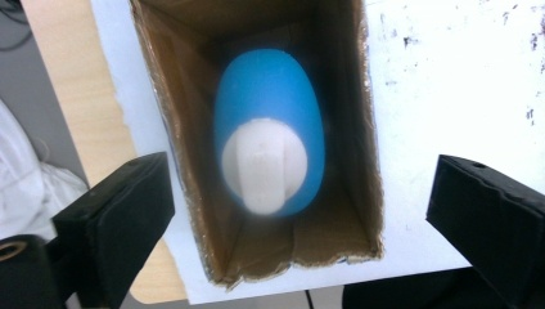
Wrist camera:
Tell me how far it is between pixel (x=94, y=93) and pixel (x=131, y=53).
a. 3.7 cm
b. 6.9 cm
b
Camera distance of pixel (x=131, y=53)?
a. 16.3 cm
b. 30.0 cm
b
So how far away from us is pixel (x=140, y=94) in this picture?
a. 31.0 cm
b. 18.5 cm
a
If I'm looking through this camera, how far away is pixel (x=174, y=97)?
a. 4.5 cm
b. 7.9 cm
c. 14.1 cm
c
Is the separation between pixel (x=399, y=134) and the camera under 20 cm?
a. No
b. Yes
a
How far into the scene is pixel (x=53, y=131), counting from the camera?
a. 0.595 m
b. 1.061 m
b
